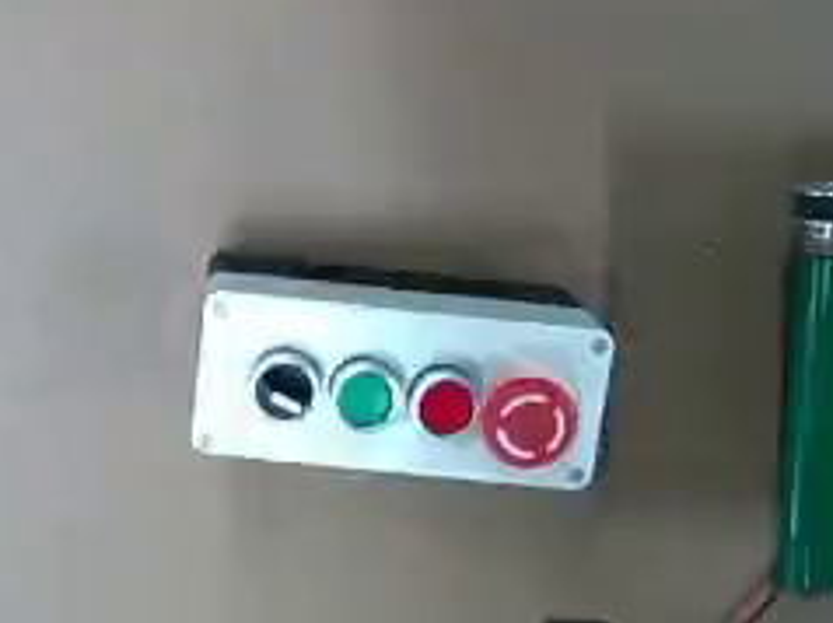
A gripper closing on the red button @ column 533, row 418 needs an opening of about 37 millimeters.
